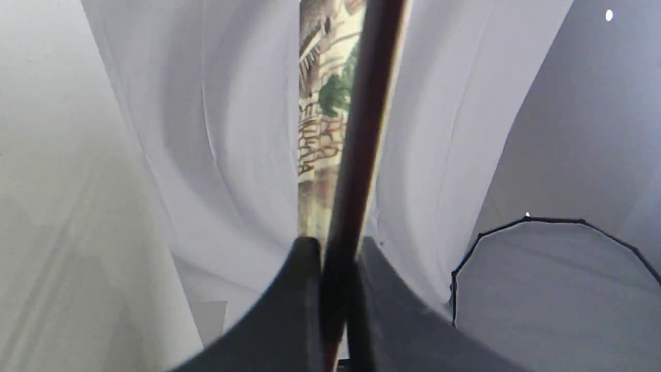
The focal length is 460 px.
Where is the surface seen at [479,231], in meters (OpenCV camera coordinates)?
(0.812, 0.384, 2.458)

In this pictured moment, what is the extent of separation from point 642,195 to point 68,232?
11.084 feet

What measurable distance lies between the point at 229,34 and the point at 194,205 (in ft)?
1.913

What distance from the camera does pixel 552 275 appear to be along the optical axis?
2.177 meters

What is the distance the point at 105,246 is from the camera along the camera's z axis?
1.146 feet

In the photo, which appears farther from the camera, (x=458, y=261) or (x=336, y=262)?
(x=458, y=261)

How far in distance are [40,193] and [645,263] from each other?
8.337 feet

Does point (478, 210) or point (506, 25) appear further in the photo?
point (478, 210)

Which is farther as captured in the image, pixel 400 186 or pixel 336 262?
pixel 400 186

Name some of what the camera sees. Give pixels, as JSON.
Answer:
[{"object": "dark stick", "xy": [356, 155]}]

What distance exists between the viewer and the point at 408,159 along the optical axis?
4.991ft

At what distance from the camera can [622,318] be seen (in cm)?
202.6

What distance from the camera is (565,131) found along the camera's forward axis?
2.428 meters

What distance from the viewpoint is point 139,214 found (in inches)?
16.70

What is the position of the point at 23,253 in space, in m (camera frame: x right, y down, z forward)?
(-0.163, 0.051, 0.253)

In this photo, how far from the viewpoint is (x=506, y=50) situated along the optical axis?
136.8 cm

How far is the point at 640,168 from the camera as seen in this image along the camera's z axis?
2801mm

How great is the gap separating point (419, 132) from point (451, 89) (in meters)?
0.161
